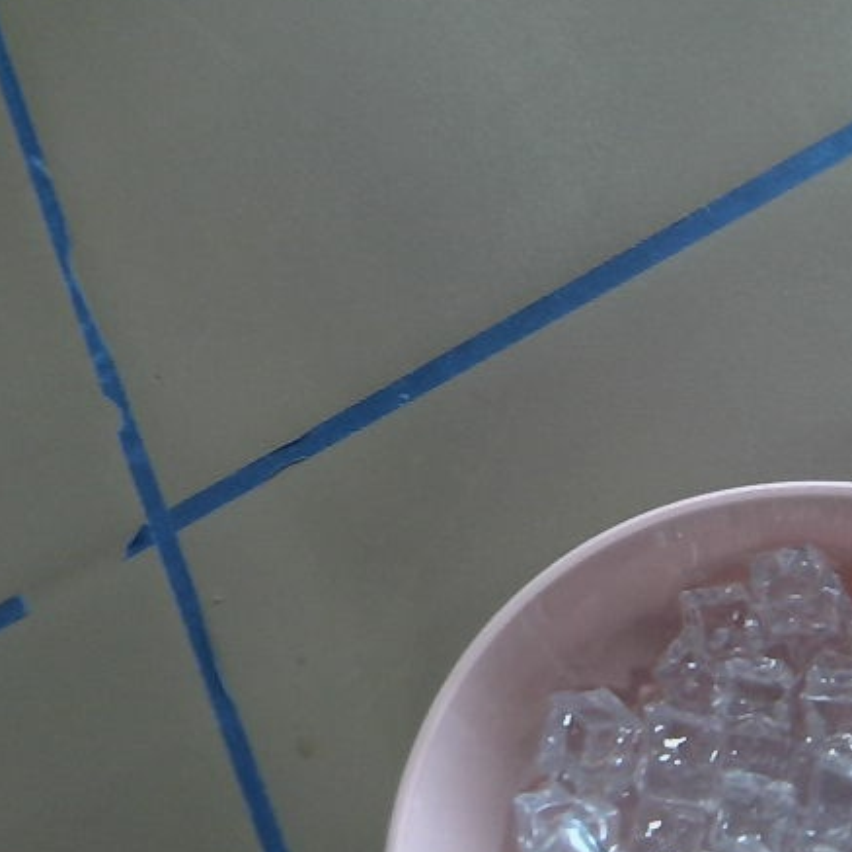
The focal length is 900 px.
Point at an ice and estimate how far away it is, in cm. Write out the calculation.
Location: (589, 751)
Opposite edges: (580, 794), (601, 689)
Size in the image = √((601 − 580)² + (794 − 689)²) = 107 px
Actual size ≈ 3.0 cm
Distance = focal length × actual size ÷ size in the image = 900 × 3.0 ÷ 107 = 25.2 cm
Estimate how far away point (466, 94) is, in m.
0.349
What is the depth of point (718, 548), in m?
0.236
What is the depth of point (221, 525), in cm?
35.2
